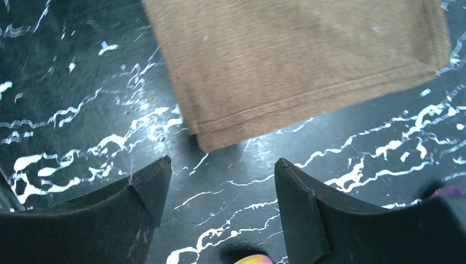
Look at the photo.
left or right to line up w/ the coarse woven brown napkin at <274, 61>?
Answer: My answer: right.
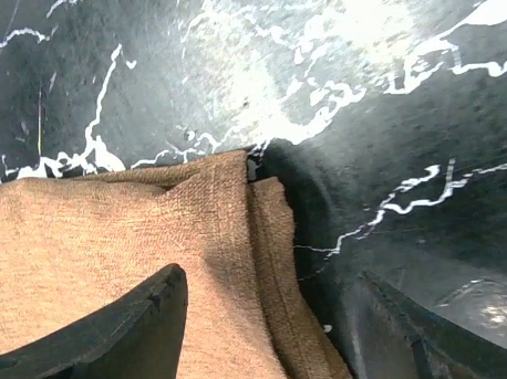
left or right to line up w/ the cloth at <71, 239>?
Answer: My answer: left.
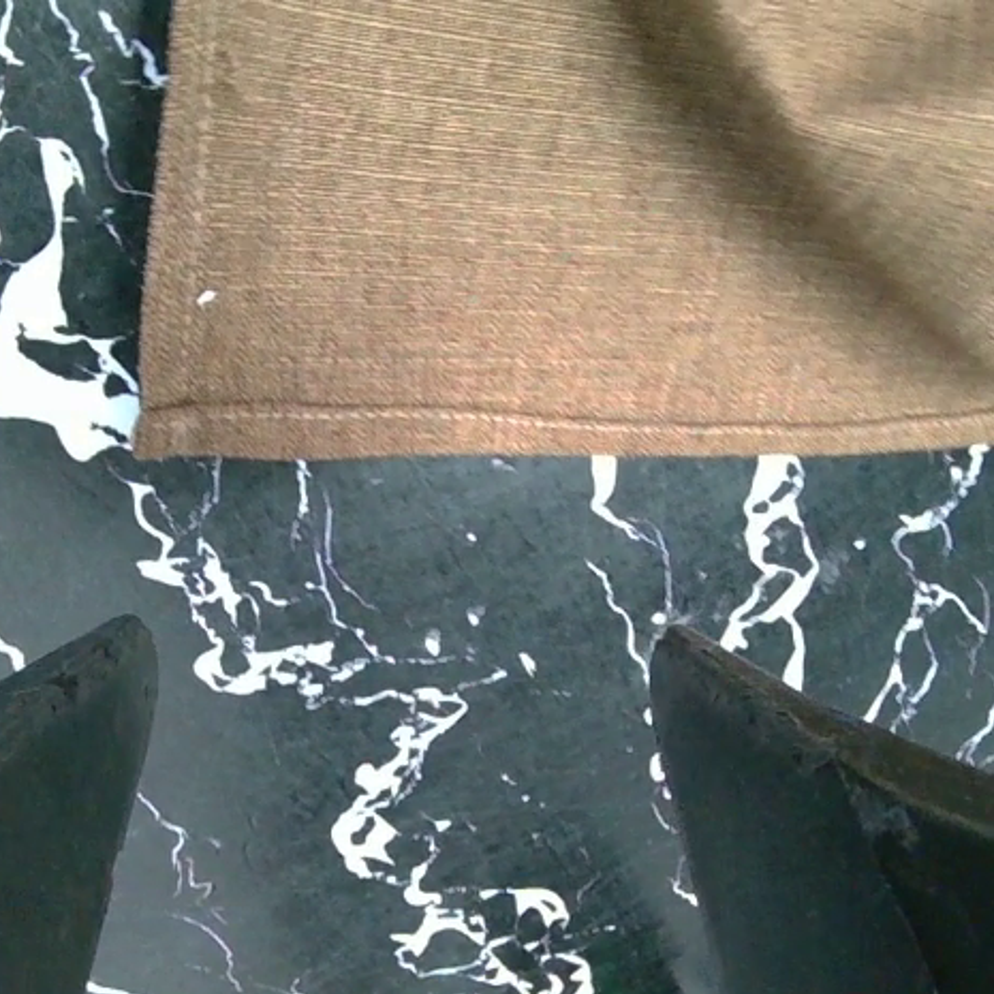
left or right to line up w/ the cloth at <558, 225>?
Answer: My answer: right.
